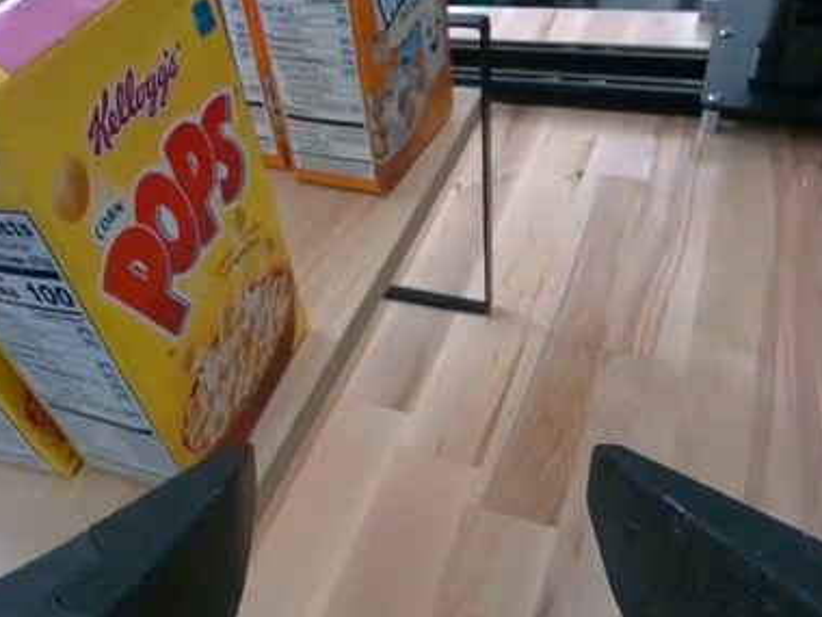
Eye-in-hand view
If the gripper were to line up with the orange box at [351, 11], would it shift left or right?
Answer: left
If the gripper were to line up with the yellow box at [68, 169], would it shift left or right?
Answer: left
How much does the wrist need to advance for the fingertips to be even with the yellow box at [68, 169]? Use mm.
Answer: about 35 millimetres
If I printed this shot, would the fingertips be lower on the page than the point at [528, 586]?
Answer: no
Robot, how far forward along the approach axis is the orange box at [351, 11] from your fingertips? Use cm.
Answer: about 15.3 centimetres
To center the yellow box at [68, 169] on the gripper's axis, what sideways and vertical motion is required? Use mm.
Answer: left 65 millimetres; up 44 millimetres
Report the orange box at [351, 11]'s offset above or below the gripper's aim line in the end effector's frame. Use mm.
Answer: up 83 millimetres
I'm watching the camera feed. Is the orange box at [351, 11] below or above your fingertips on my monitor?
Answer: above
